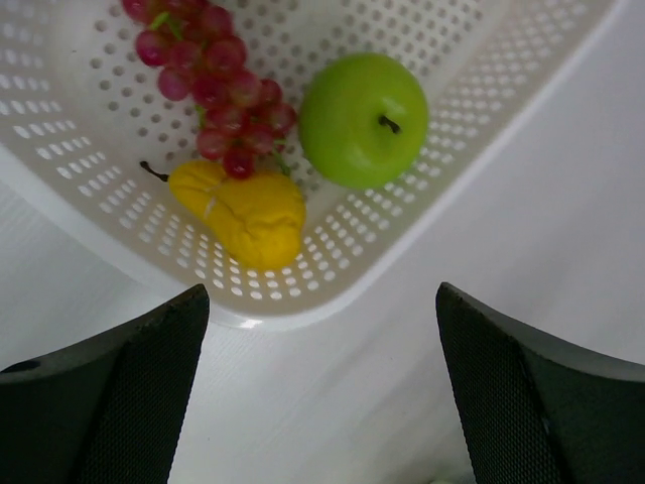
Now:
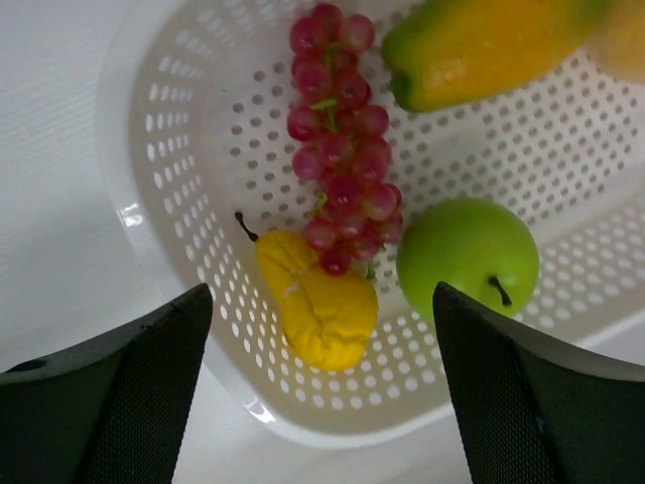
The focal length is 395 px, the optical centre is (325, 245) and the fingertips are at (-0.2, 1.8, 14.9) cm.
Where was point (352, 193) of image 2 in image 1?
[217, 90]
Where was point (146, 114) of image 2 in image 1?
out of view
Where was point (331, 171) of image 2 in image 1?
[188, 78]
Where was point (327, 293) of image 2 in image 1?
[241, 195]
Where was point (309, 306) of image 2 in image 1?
[229, 211]
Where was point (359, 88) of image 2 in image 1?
out of view
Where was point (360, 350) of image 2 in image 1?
[291, 232]
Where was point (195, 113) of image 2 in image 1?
[55, 80]
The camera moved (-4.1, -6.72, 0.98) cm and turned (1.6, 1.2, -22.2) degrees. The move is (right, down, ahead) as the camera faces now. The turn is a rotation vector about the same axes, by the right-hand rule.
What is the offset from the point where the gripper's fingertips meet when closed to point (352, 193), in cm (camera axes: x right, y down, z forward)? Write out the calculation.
In image 1: (217, 90)
Lens distortion: small
With the camera's turn undone = (217, 90) rotated by (-1.6, -1.2, 22.2) degrees = (274, 71)
Disparity in y = 71 - 193 = -122 px
Pixels from centre = 71 - 245 = -174 px
Depth = (focal length * move down - pixels from centre * move ahead) / disparity = (395 * (-6.72) - (-174) * 0.98) / (-122) = (-2654.4 - (-170.52)) / (-122) = -2483.88 / (-122) = 20.4 cm
Right of the camera = (x - centre x) * depth / focal length = (352 - 325) * 20.4 / 395 = 1.4 cm
Down from the camera = (y - centre y) * depth / focal length = (193 - 245) * 20.4 / 395 = -2.7 cm
Offset = (right, down, depth) - fingertips = (1.4, -2.7, 20.4) - (-0.2, 1.8, 14.9) = (1.6, -4.5, 5.5) cm
Between the fingers? no
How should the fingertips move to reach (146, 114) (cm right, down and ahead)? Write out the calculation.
In image 1: out of view, so can't triangulate
Depth ≈ 15.2 cm
Right of the camera = (x - centre x) * depth / focal length = (146 - 325) * 15.2 / 395 = -6.9 cm
Down from the camera = (y - centre y) * depth / focal length = (114 - 245) * 15.2 / 395 = -5.0 cm
Offset = (right, down, depth) - fingertips = (-6.9, -5.0, 15.2) - (-0.2, 1.8, 14.9) = (-6.7, -6.8, 0.3) cm
Between the fingers? no
